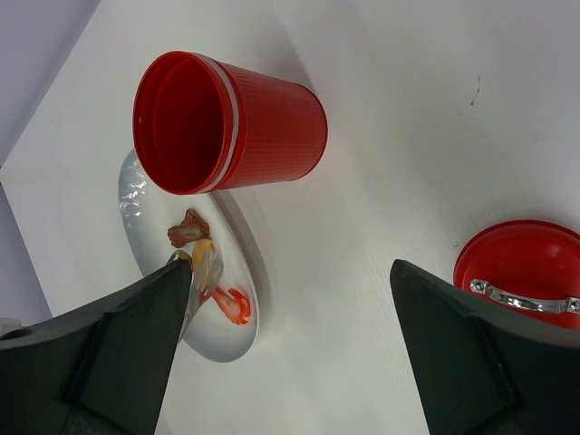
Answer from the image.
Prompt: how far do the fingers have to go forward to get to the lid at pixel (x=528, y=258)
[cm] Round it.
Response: 7

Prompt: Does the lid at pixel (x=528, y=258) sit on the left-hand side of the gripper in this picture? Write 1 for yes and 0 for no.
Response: 0

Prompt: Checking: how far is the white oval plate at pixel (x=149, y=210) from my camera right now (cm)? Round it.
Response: 52

